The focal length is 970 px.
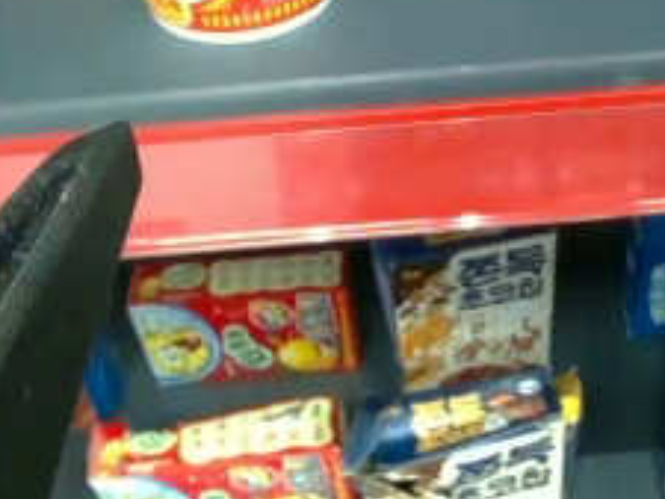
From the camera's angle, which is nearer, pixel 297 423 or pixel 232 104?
pixel 232 104

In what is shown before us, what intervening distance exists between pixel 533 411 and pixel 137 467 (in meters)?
0.242

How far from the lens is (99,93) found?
298 mm

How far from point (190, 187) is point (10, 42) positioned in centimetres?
8.0

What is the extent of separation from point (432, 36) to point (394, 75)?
22 mm

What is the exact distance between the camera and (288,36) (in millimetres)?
306

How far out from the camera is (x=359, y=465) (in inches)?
19.58

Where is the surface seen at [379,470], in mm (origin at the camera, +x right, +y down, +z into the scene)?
(25, 112, 495)

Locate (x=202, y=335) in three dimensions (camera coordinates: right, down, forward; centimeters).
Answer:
(-8.8, 5.9, 68.8)

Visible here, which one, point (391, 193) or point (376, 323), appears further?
point (376, 323)

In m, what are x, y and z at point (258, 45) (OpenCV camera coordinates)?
(-0.022, -0.064, 0.306)

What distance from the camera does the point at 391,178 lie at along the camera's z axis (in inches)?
11.65

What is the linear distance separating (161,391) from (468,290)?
257mm

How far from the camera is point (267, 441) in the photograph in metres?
0.586

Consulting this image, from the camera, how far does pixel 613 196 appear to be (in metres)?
0.296

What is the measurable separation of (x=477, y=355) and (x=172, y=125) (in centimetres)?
39.3

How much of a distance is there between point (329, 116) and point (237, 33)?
0.044 metres

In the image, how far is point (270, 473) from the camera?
59.6 centimetres

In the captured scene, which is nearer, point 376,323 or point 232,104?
point 232,104

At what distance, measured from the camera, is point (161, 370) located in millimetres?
716

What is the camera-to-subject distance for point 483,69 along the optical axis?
0.285 metres
